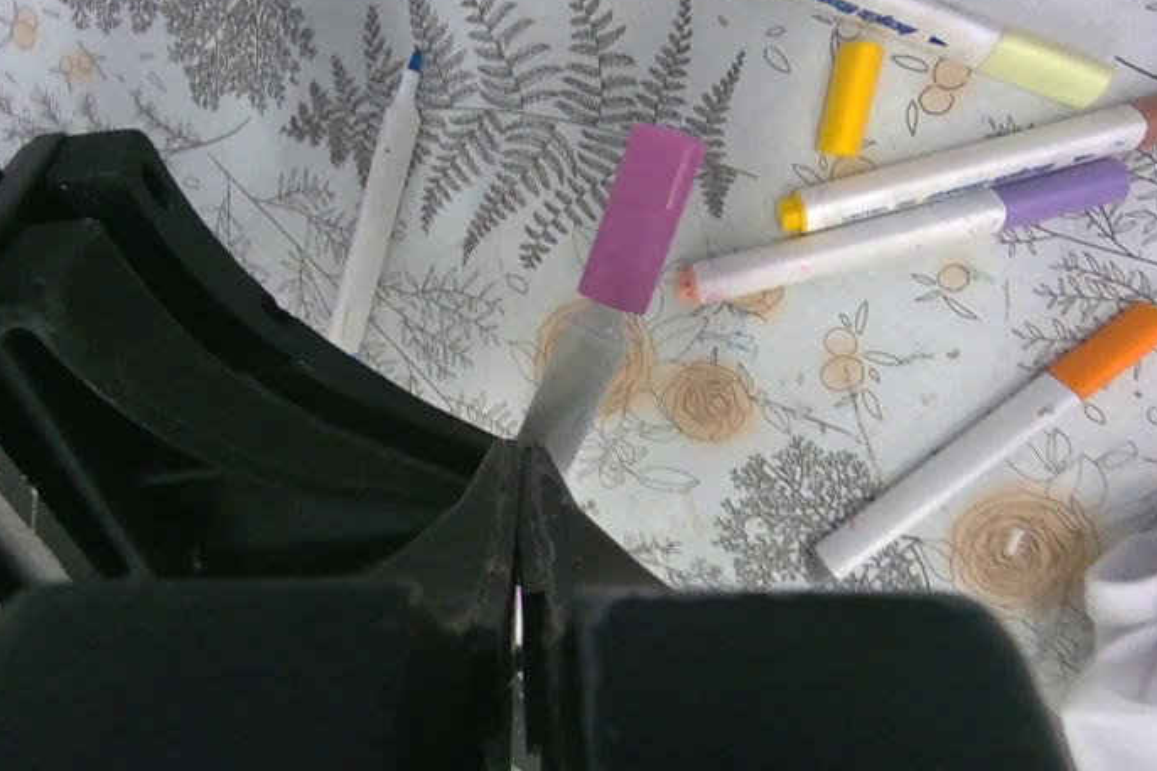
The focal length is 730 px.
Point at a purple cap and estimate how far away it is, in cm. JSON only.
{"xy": [658, 167], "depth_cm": 12.0}
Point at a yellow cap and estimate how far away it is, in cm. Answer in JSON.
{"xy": [862, 54], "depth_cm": 20.4}
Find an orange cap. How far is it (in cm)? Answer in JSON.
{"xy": [1146, 324], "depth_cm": 20.0}
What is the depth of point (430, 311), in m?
0.261
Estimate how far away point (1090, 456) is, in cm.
21.7
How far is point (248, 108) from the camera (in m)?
0.264
